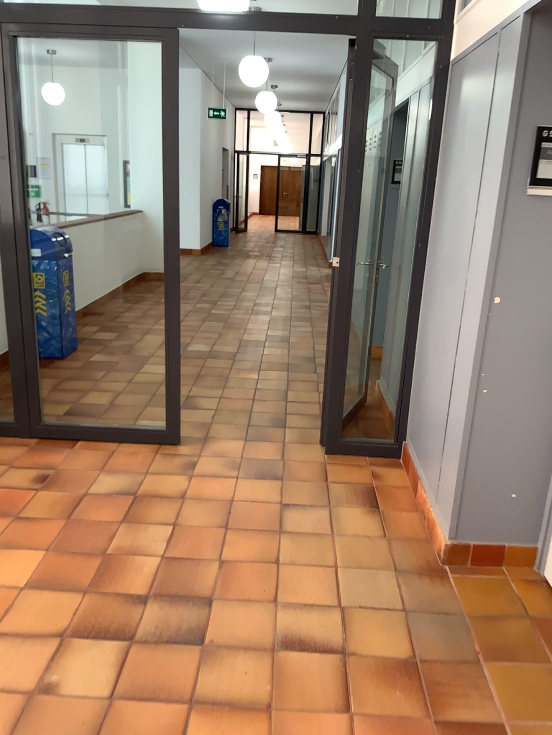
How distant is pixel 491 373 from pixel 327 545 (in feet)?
3.45

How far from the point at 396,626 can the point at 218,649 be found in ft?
2.18

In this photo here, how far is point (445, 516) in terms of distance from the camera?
2691mm

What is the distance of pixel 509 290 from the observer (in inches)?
92.8

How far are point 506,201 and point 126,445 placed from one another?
2504 millimetres

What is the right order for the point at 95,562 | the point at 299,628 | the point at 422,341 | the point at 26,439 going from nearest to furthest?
the point at 299,628 < the point at 95,562 < the point at 422,341 < the point at 26,439

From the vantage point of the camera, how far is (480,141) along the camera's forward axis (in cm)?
249

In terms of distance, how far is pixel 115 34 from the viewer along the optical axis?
3.17 meters

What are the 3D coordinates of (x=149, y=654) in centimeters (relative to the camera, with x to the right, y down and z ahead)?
(-43, 101, 210)

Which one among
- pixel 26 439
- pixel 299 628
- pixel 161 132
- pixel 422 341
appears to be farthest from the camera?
pixel 161 132

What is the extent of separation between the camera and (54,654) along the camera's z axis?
208cm

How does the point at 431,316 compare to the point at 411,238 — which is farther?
the point at 411,238

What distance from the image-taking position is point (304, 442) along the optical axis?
390cm

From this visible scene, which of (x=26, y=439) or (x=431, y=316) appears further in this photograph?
(x=26, y=439)

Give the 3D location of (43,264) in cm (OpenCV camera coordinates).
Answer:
(-179, -74, 476)

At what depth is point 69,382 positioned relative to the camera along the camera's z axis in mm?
4676

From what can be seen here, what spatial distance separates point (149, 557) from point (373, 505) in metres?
1.16

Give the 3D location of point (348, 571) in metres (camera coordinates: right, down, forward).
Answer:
(0.31, 0.89, 2.59)

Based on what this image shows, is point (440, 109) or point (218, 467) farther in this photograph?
point (218, 467)

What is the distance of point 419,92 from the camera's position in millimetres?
3215

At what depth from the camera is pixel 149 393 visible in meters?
4.50

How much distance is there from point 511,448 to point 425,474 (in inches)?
27.4

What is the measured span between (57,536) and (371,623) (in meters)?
1.40
